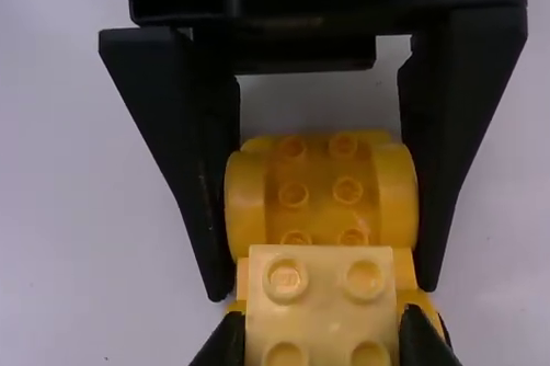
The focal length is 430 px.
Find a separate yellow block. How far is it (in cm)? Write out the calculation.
Pixel: (322, 347)
Endpoints: (247, 340), (397, 340)
Apparent span = 397 − 247 = 150 px
Actual span ≈ 3.0 cm
Distance from the camera = focal length × actual span / apparent span = 430 × 3.0 / 150 = 8.6 cm
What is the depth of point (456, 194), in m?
0.115
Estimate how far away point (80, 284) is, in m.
0.141
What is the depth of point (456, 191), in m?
0.114
